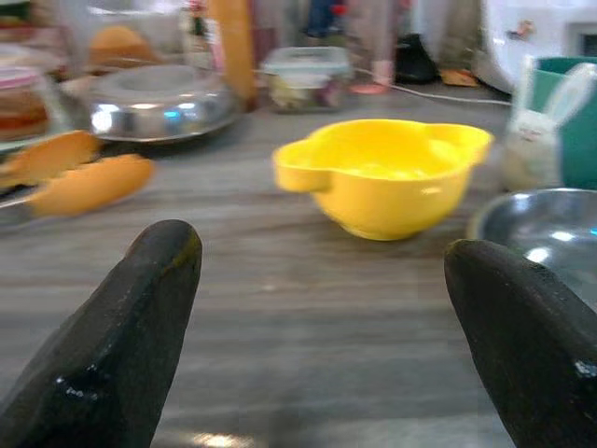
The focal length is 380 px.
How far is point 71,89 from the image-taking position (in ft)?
1.788

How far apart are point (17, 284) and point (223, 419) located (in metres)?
0.167

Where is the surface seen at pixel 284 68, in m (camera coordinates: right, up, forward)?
(-0.022, 0.191, 0.468)

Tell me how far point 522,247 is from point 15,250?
0.333 metres

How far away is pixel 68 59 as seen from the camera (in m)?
0.717

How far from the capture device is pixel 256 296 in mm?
215

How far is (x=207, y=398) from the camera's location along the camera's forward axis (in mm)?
165

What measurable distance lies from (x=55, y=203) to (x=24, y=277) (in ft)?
0.217

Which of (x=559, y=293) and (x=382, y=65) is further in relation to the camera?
(x=382, y=65)

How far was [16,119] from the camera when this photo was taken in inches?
15.00

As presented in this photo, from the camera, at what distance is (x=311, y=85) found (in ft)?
1.562

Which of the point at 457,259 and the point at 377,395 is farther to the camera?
the point at 377,395

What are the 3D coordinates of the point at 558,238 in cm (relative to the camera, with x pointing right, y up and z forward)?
(15.9, -0.9, 23.4)

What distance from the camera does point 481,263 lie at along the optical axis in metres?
0.087

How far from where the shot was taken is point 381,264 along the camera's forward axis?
0.235m

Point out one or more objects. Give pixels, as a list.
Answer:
- yellow bowl (383, 176)

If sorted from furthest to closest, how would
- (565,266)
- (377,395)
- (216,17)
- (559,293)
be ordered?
(216,17), (565,266), (377,395), (559,293)

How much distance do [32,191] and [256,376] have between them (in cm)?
28.9
